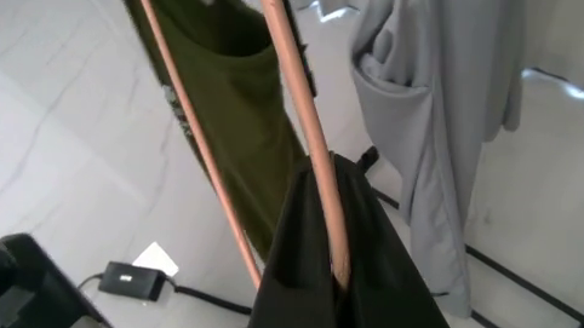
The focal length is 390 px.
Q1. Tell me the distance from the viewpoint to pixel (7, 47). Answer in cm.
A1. The depth is 233.8 centimeters.

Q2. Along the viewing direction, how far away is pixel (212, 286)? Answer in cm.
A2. It's about 120.2 centimeters away.

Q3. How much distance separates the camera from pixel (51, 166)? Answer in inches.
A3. 66.2 inches.

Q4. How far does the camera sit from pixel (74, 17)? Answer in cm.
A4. 237.8 centimeters from the camera.

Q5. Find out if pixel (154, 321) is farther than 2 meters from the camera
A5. No

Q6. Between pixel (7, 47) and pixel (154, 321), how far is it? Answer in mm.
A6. Estimated: 2114 millimeters.

